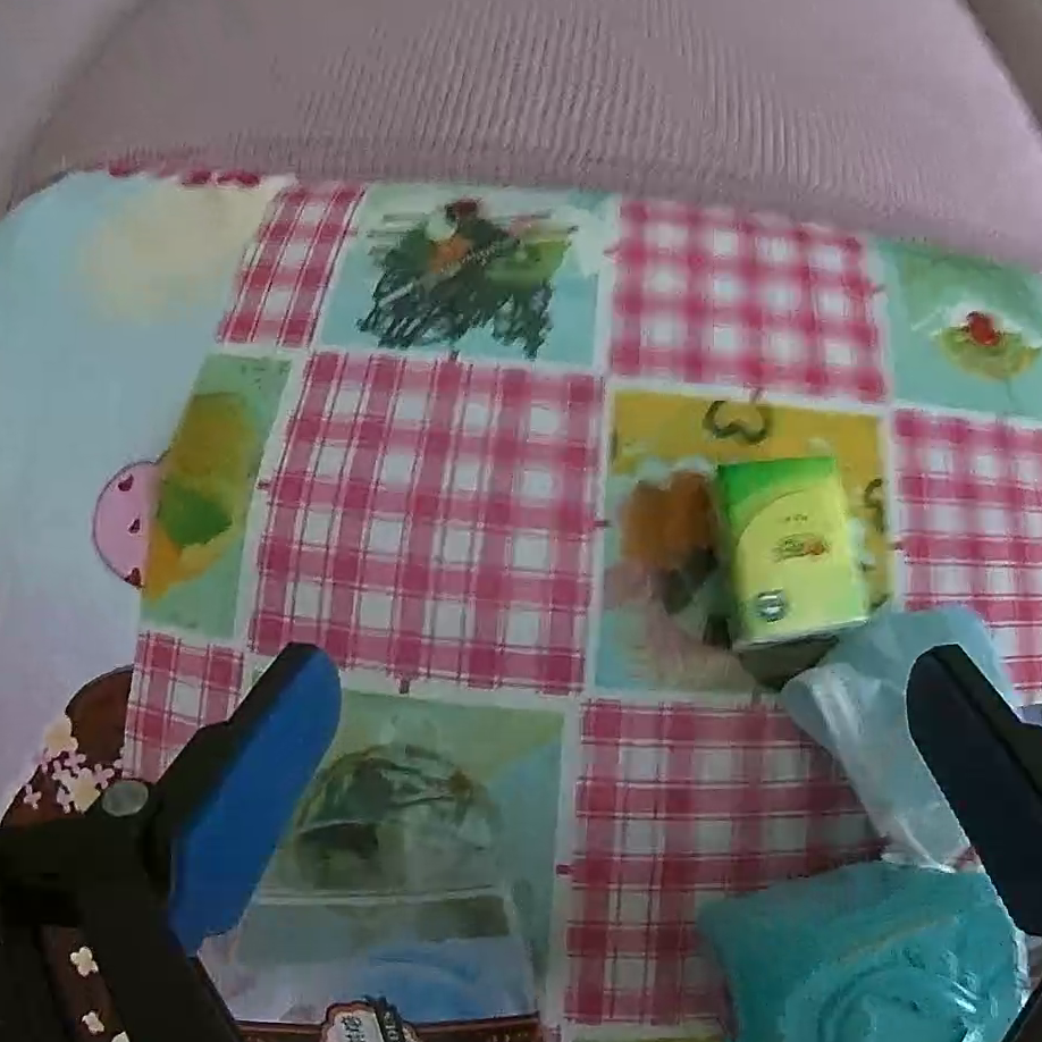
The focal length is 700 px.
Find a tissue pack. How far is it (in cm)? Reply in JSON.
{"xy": [788, 555], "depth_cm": 23.2}
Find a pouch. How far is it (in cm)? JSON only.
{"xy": [862, 992], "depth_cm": 12.2}
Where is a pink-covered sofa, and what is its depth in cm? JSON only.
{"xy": [601, 50], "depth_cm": 37.0}
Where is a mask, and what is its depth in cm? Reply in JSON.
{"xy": [862, 697], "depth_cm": 21.4}
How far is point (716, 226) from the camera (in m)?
0.31
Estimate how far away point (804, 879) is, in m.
0.20
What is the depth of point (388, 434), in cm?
25.6
